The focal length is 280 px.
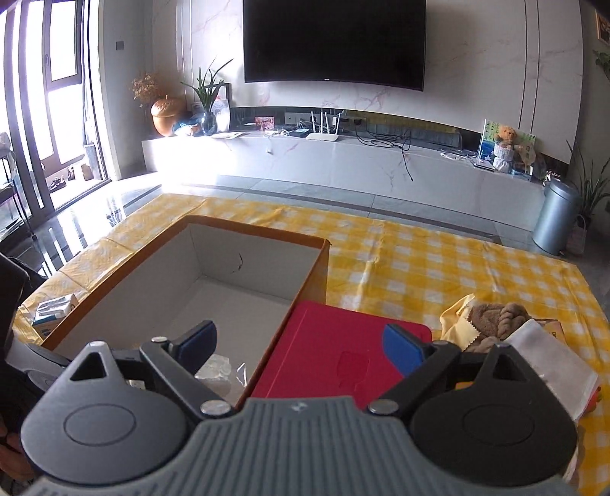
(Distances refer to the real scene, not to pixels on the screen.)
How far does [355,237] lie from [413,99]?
143.2 centimetres

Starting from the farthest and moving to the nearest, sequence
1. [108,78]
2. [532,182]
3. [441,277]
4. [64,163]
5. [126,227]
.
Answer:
[64,163] → [108,78] → [532,182] → [126,227] → [441,277]

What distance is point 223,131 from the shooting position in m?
1.904

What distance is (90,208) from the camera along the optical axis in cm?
170.3

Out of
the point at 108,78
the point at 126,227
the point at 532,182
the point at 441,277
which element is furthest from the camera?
the point at 108,78

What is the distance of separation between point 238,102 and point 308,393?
2.132 m

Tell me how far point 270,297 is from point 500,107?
179.5 cm

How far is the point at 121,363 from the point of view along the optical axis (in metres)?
0.078

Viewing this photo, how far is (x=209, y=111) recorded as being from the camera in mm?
1788

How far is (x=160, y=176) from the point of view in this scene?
2.064m

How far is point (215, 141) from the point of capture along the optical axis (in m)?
1.809

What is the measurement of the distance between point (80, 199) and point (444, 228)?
2694mm

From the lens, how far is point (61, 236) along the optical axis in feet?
4.650

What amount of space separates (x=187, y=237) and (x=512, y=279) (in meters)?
0.550

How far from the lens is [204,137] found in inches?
71.61

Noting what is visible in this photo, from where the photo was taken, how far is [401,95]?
1467 millimetres

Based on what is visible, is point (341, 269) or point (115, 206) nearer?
point (341, 269)

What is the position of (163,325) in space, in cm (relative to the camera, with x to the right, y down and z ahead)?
(-18.6, 9.1, 34.8)

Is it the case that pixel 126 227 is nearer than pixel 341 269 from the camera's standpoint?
No

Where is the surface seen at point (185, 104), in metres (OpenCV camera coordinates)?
(-0.928, -1.231, 1.937)

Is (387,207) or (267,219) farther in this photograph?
(387,207)

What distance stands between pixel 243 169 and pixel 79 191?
161.0 centimetres

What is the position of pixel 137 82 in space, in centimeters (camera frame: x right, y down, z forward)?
(-129.5, -138.3, 168.0)
